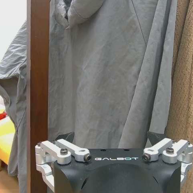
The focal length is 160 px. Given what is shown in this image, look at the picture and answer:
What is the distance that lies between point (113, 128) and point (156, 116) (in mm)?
82

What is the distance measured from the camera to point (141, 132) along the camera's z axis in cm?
22.8

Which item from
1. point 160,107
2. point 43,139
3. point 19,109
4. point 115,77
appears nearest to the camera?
point 160,107

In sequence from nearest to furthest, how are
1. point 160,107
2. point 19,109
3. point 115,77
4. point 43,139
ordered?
1. point 160,107
2. point 115,77
3. point 43,139
4. point 19,109

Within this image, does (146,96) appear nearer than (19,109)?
Yes

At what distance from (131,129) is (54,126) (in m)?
0.244

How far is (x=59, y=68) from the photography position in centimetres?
40.2

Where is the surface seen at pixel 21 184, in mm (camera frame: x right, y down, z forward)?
(-220, 257, 465)

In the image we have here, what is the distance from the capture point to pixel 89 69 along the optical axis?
301 millimetres

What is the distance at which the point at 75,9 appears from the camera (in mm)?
288

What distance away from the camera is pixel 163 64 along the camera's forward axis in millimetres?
231

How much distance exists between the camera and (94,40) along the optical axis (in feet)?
0.970

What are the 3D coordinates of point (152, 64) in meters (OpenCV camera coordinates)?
(0.084, -0.048, 0.233)

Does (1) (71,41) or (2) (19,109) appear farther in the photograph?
(2) (19,109)

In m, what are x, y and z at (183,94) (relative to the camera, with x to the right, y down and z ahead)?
(0.137, -0.003, 0.241)

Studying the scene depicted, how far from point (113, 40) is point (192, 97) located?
15.8 cm

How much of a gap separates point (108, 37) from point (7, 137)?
140.9cm

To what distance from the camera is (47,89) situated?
338 mm

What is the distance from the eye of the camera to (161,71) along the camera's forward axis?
0.232 meters

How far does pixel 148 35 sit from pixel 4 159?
1.425 m

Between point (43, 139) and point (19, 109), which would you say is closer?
point (43, 139)

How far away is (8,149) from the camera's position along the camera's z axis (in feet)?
4.056

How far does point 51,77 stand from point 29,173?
0.733 feet
